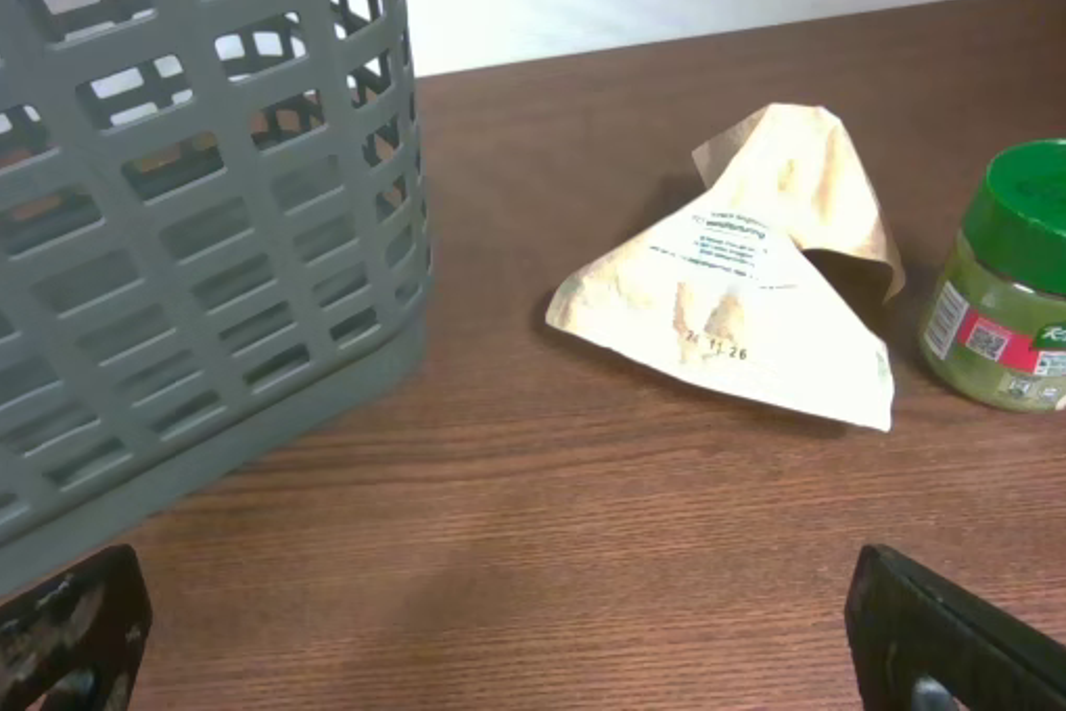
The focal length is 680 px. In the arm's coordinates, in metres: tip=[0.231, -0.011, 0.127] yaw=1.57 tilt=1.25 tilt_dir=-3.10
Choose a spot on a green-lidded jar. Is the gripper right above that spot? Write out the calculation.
Green-lidded jar: pixel (1054, 272)
Spot straight below the gripper: below the image
Gap right in the image ≈ 0.175 m
Gap up in the image ≈ 0.131 m
Image right, in the arm's axes = (cos(yaw), sin(yaw)) = (cos(1.57), sin(1.57)) = (0.001, 1.000)
Image up, in the arm's axes = (-sin(yaw), cos(yaw)) = (-1.000, 0.001)
Move = gap right × image right + gap up × image up = 0.175 × (0.001, 1.000) + 0.131 × (-1.000, 0.001) = (-0.131, 0.175) m
New position = tip + move = (0.231, -0.011) + (-0.131, 0.175) = (0.100, 0.164) m
Length of the move = √((-0.131)² + 0.175²) = 0.219 m
Lined up (within 0.02 m)? 0.219 ≥ 0.02, so no
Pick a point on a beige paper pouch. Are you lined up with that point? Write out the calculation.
Beige paper pouch: pixel (751, 272)
Spot straight below the gripper: below the image
Gap right in the image ≈ 0.085 m
Gap up in the image ≈ 0.161 m
Image right, in the arm's axes = (cos(yaw), sin(yaw)) = (cos(1.57), sin(1.57)) = (0.001, 1.000)
Image up, in the arm's axes = (-sin(yaw), cos(yaw)) = (-1.000, 0.001)
Move = gap right × image right + gap up × image up = 0.085 × (0.001, 1.000) + 0.161 × (-1.000, 0.001) = (-0.161, 0.085) m
New position = tip + move = (0.231, -0.011) + (-0.161, 0.085) = (0.070, 0.074) m
Length of the move = √((-0.161)² + 0.085²) = 0.182 m
Lined up (within 0.02 m)? 0.182 ≥ 0.02, so no
